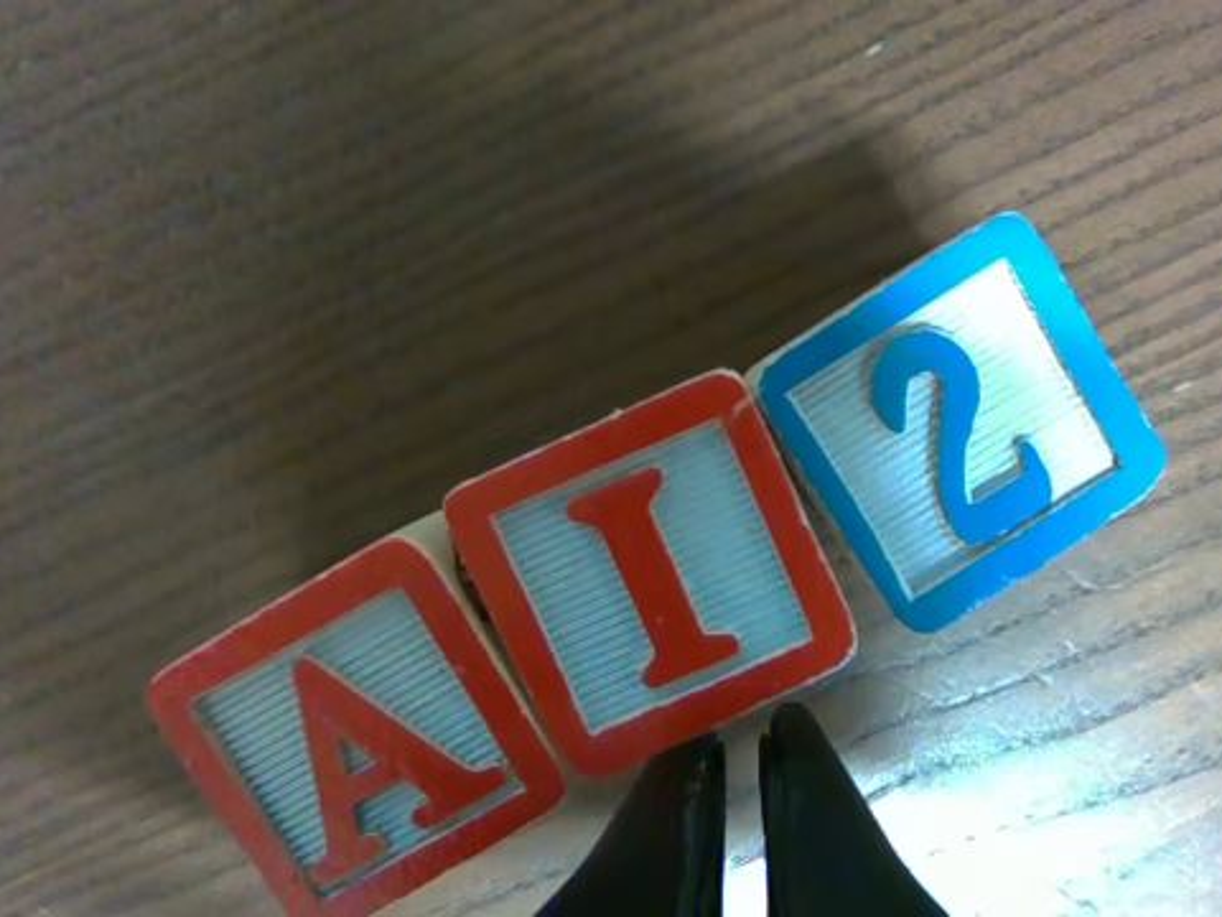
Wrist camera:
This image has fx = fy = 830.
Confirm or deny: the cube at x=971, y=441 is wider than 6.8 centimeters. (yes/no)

No

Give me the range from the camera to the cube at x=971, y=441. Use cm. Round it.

8 centimeters

